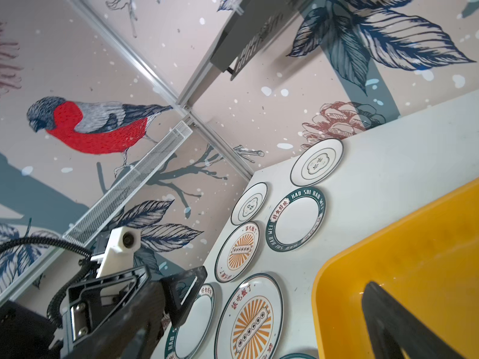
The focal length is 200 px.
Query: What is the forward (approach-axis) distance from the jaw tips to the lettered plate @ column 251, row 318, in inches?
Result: 7.3
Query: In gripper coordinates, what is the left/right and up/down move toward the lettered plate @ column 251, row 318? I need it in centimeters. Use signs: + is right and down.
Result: (-2.6, 33.8)
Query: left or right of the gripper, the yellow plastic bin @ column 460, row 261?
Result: right
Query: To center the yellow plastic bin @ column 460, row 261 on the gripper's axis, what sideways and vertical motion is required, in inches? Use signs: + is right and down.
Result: (9.5, 4.3)
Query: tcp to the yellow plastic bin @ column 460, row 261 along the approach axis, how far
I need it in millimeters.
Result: 118
